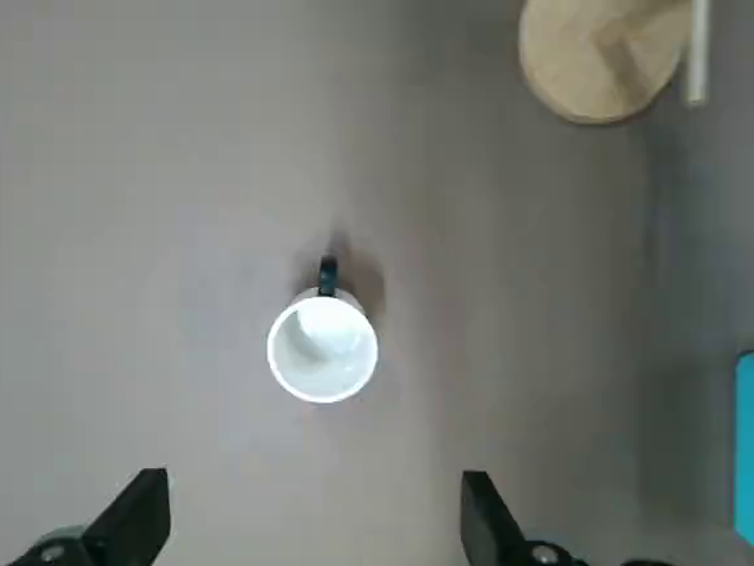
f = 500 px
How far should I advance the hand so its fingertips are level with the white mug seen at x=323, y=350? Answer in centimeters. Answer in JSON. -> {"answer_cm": 36.4}
